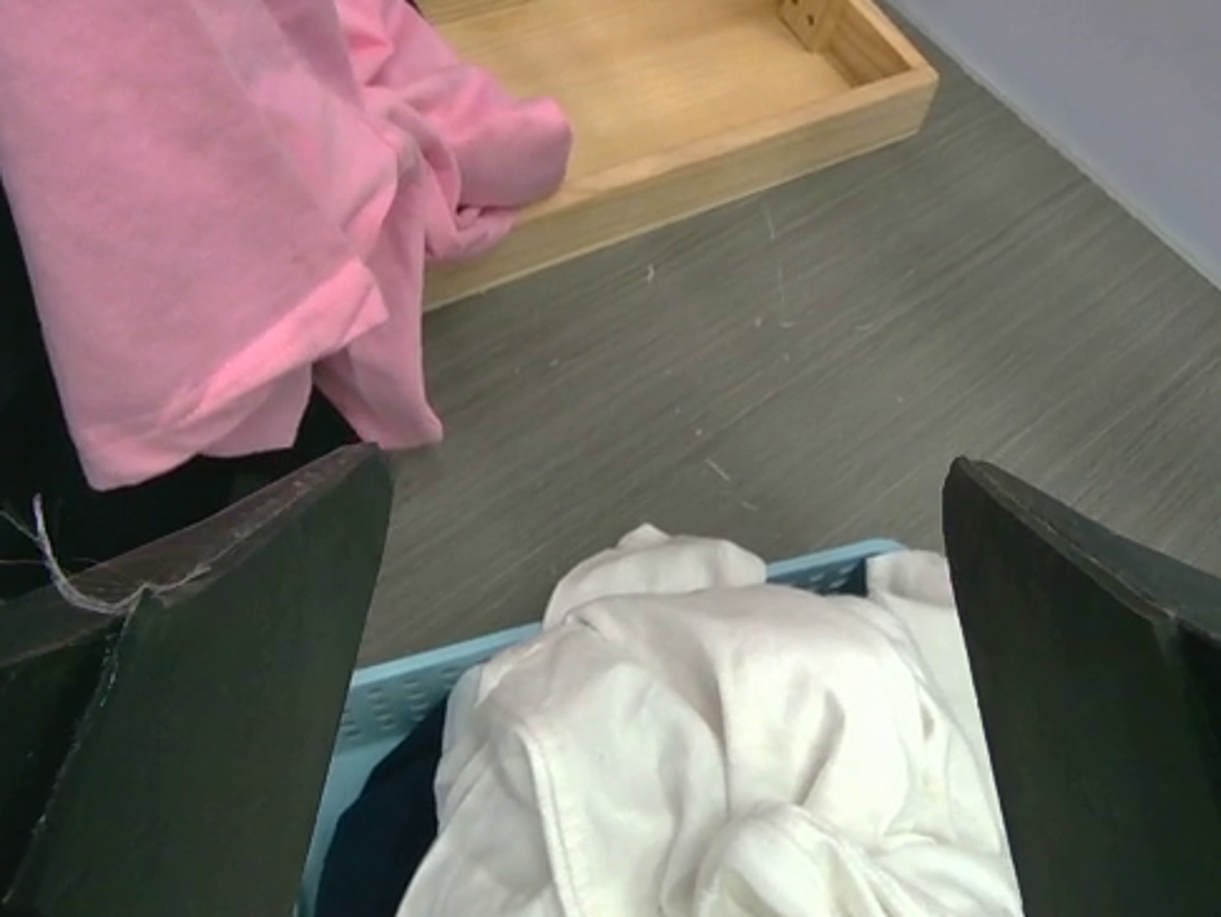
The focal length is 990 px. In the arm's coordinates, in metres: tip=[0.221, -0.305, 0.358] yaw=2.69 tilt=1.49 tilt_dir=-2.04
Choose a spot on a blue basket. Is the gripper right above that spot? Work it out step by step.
Blue basket: at (395, 694)
Spot straight below the gripper: (582, 758)
Gap right in the picture ~ -0.071 m
Gap up in the picture ~ 0.045 m
Picture right, in the arm's axes = (cos(yaw), sin(yaw)) = (cos(2.69), sin(2.69)) = (-0.900, 0.436)
Picture up, in the arm's axes = (-sin(yaw), cos(yaw)) = (-0.436, -0.900)
Move = gap right * picture right + gap up * picture up = -0.071 * (-0.900, 0.436) + 0.045 * (-0.436, -0.900) = (0.044, -0.071) m
Goal = tip + move = (0.221, -0.305) + (0.044, -0.071) = (0.265, -0.376) m
Length of the move = sqrt(0.044**2 + (-0.071)**2) = 0.084 m
Lined up (within 0.02 m)? 0.084 >= 0.02, so no
